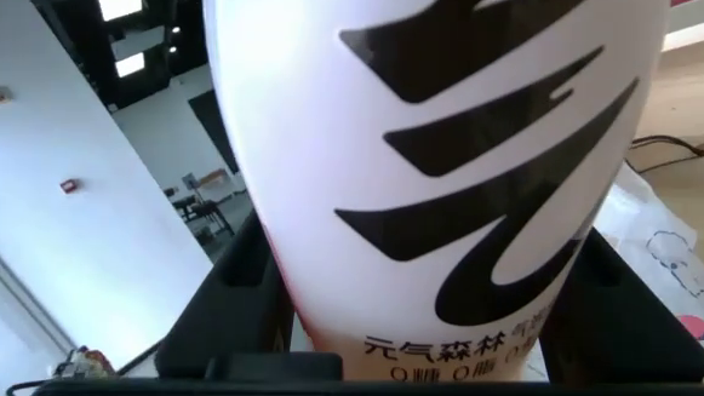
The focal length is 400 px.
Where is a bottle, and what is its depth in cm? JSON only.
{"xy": [433, 85], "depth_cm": 4.6}
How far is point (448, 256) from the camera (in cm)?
6.0
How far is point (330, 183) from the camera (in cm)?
5.5
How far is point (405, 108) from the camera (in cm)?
4.8
